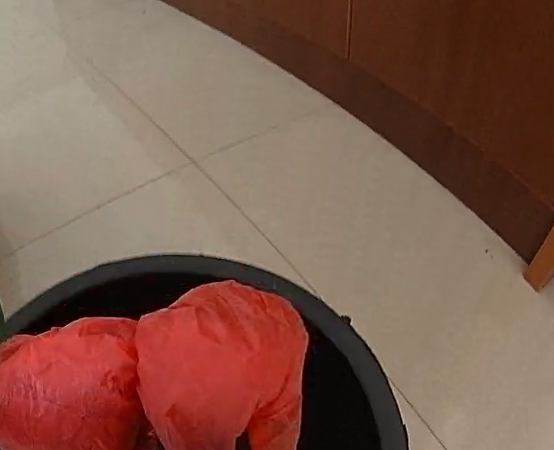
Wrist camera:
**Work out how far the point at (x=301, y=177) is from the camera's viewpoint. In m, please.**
0.695 m

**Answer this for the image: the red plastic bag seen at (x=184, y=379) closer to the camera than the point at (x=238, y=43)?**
yes

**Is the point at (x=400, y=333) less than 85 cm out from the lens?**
yes

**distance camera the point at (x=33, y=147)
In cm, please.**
76.2 cm

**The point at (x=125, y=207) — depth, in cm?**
65.1 cm

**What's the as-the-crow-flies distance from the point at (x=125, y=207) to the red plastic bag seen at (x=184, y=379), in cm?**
58.9 cm

